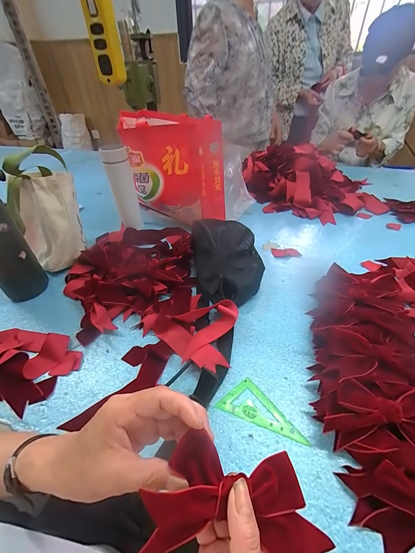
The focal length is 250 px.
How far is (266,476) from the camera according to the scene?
0.677 feet

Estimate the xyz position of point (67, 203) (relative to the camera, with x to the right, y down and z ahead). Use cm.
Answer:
(-29.8, -15.5, 52.7)

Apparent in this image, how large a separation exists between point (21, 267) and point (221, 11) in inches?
40.52

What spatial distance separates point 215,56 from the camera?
881 mm

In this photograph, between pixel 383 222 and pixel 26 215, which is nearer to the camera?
pixel 26 215

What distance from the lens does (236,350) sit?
1.369 ft

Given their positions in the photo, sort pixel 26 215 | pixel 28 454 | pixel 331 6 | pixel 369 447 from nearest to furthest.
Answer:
pixel 28 454, pixel 369 447, pixel 26 215, pixel 331 6

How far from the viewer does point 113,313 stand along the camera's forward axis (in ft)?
1.550

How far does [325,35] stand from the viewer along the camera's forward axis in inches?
44.63

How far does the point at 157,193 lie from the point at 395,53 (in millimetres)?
1030

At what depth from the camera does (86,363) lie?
1.328 ft

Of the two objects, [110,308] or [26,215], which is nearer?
[110,308]

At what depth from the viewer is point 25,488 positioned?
0.700ft

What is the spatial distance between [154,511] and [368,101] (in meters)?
1.445

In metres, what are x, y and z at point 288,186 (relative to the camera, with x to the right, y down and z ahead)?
(0.254, -0.286, 0.780)

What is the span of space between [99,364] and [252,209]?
0.617 m

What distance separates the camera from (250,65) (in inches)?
36.18

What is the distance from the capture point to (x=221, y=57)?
89.1 centimetres

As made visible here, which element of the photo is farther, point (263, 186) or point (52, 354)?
point (263, 186)

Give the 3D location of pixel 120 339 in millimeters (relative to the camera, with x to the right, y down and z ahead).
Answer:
(-155, 113, 440)

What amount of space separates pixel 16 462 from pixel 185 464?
152 mm

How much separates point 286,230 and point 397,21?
85.7cm

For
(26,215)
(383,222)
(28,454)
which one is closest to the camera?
(28,454)
